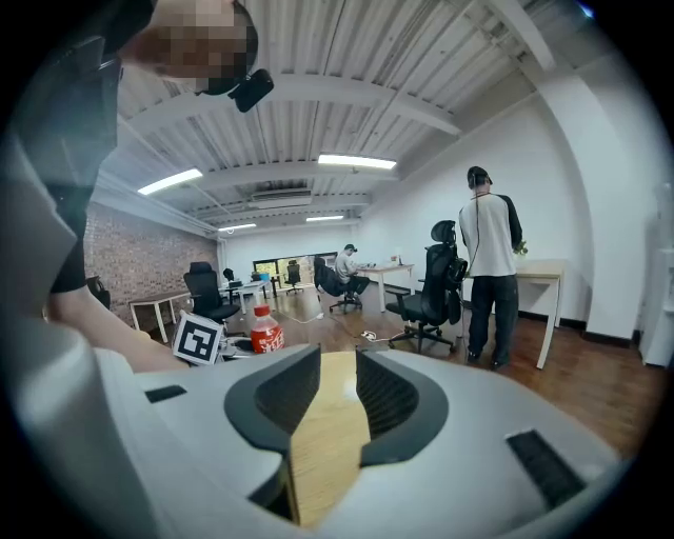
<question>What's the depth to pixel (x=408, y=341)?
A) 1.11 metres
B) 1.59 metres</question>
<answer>B</answer>
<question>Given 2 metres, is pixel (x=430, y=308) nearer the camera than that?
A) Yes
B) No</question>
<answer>A</answer>
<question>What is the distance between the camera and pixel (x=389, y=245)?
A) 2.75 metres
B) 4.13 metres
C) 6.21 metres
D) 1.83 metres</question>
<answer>B</answer>
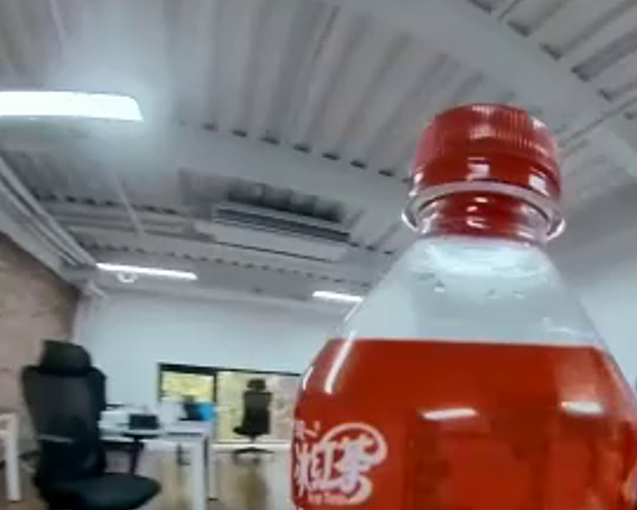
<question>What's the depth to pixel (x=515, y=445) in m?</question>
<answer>0.03 metres.</answer>
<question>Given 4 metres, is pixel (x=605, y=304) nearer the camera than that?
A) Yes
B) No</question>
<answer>A</answer>
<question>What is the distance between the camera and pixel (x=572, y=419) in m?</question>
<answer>0.03 metres.</answer>
